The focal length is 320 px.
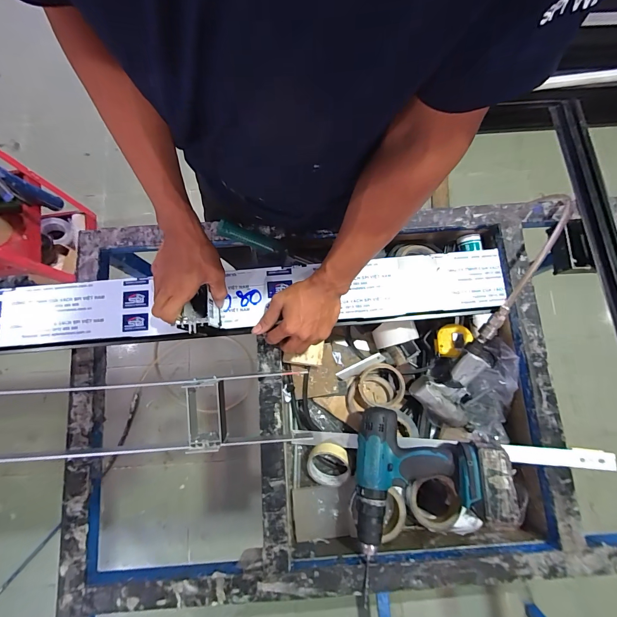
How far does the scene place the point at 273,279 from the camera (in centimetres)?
55.6

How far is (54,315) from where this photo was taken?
547 mm

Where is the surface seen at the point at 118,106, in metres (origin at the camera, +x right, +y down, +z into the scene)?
(-0.215, -0.229, 0.362)

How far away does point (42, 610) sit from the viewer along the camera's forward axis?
119.5 centimetres

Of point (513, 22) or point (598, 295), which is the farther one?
point (598, 295)

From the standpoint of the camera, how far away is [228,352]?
1.339 metres

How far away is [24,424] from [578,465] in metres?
1.777

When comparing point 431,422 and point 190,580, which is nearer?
point 190,580

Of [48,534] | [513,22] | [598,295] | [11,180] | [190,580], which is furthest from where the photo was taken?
[598,295]

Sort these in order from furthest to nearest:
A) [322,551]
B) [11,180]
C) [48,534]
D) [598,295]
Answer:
[598,295]
[48,534]
[11,180]
[322,551]

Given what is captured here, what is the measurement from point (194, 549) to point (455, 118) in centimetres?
155.5

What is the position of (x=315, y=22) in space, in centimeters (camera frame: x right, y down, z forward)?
(0.4, -17.9, 19.9)

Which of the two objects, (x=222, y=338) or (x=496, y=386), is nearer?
(x=496, y=386)

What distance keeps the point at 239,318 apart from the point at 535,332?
21.18 inches

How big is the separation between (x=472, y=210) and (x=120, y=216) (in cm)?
147.3

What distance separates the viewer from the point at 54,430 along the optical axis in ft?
4.372

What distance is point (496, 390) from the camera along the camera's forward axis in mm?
613

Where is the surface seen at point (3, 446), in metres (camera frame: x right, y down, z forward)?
(-1.164, 0.527, 1.240)

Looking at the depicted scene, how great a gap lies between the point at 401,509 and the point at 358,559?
4.51 inches

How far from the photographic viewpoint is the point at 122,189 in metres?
1.483

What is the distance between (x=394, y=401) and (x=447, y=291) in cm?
24.5

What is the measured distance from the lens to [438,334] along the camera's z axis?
25.03 inches

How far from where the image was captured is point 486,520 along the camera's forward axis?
0.487 m
